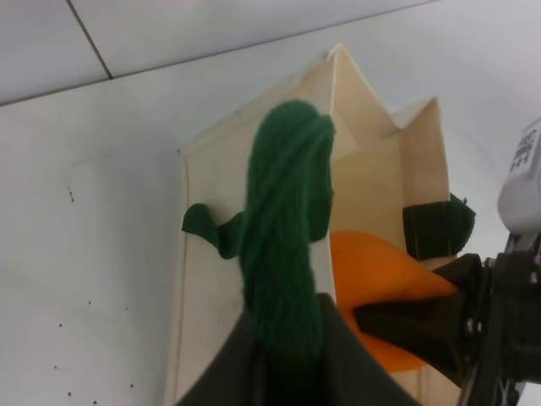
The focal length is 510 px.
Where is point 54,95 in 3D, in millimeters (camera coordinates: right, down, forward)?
(-217, -109, 510)

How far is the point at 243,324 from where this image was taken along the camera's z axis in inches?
4.06

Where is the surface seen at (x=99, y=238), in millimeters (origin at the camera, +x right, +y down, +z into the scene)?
(-164, 30, 482)

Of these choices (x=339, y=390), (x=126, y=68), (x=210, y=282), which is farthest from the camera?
(x=126, y=68)

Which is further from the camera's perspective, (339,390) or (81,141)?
(81,141)

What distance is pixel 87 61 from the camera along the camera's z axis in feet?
1.595

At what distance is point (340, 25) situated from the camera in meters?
0.534

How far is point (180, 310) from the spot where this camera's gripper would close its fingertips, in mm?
356

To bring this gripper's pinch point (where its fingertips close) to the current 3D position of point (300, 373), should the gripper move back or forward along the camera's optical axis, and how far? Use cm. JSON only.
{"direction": "back", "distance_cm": 3.0}

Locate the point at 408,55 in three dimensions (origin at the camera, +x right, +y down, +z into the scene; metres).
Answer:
(0.137, -0.155, 0.530)

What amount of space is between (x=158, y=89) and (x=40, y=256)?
0.195 meters

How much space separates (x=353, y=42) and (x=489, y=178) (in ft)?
0.631

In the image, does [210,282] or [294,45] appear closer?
[210,282]

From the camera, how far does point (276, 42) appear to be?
0.529 metres

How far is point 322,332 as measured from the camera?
3.92 inches

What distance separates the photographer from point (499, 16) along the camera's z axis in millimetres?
542

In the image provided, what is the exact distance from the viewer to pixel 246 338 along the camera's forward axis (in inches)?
3.84

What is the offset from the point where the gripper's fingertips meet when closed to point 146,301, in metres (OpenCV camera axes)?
(-0.121, 0.057, 0.348)

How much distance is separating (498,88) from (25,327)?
50.7 centimetres

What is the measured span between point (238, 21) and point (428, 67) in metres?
0.197

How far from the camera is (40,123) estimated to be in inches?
19.79

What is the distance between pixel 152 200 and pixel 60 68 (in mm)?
150

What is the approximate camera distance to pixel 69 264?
1.561 feet

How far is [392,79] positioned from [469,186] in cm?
13.1

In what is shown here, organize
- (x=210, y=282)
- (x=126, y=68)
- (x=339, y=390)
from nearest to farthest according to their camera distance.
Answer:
(x=339, y=390), (x=210, y=282), (x=126, y=68)

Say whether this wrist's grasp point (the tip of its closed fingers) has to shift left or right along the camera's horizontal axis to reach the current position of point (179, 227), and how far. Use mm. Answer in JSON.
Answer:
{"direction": "left", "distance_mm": 94}

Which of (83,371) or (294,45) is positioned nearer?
(83,371)
